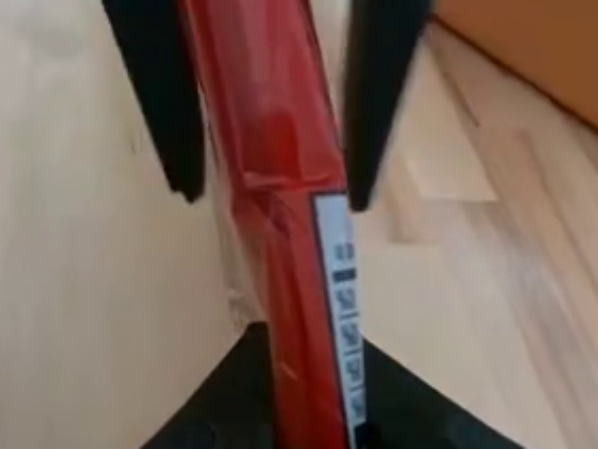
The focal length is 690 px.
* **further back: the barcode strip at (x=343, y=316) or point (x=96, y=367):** point (x=96, y=367)
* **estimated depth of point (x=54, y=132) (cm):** 26
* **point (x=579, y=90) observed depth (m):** 0.38
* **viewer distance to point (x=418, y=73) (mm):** 372
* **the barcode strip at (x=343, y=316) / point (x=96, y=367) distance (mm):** 149
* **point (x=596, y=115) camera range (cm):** 38
